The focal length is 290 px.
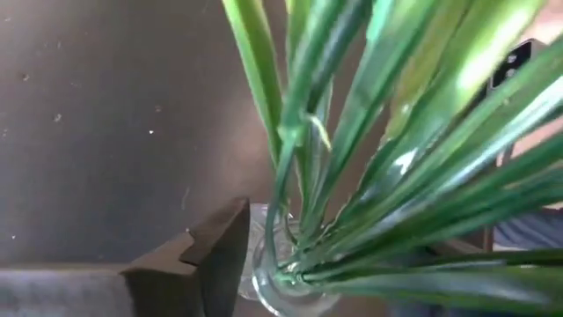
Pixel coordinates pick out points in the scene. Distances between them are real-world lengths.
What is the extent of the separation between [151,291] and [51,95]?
0.27 metres

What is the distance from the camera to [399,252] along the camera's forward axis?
76mm

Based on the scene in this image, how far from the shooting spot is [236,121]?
0.26 metres

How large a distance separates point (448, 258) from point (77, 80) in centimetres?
29.0

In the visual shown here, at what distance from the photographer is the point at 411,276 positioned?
0.236 feet

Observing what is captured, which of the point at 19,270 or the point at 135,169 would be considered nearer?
the point at 19,270

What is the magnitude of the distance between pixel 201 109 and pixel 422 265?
8.97 inches

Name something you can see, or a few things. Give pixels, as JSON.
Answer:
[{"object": "clear glass vase", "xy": [283, 285]}]

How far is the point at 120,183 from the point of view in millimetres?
228

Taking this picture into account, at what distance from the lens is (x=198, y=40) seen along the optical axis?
270mm

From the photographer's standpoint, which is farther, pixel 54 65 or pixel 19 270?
pixel 54 65

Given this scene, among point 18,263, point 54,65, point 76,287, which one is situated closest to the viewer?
point 76,287

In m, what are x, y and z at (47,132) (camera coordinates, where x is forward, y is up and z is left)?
(0.225, 0.023, 0.189)

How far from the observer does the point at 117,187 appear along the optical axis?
226 mm

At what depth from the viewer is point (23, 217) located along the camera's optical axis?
0.21 m

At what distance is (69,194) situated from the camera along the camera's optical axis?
0.717 ft

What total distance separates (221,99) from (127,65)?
0.09 metres

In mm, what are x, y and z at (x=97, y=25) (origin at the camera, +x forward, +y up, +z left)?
(254, 122, 168)
